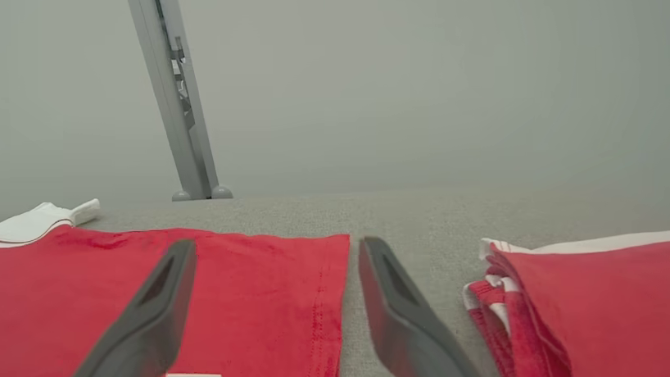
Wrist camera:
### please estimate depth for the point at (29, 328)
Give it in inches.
About 9.5 in.

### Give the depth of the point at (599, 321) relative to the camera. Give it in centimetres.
The point at (599, 321) sits about 20.5 cm away.

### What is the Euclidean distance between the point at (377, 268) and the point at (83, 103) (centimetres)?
Straight line: 73.0 cm.

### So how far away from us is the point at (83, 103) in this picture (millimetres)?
The point at (83, 103) sits about 650 mm away.

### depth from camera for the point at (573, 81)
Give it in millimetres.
About 638 mm from the camera.

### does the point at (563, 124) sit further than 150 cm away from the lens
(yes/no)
No

